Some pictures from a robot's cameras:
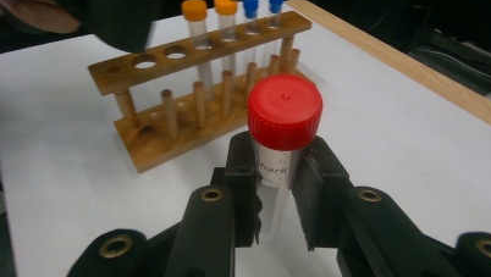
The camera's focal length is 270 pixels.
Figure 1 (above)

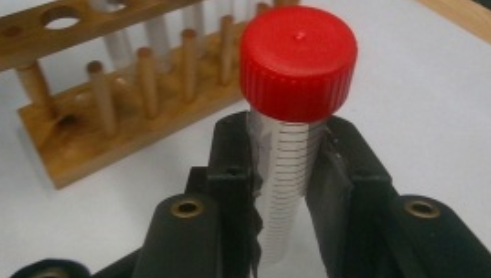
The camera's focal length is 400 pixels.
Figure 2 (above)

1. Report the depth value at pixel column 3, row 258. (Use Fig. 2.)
22.1 centimetres.
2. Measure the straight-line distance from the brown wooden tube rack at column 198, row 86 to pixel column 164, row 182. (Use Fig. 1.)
9.7 centimetres.
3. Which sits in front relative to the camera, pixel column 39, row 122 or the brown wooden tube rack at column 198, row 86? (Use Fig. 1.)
The brown wooden tube rack at column 198, row 86.
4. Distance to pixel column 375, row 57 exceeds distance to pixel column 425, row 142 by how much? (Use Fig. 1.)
11.8 centimetres.
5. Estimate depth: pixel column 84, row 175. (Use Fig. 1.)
25.3 centimetres.
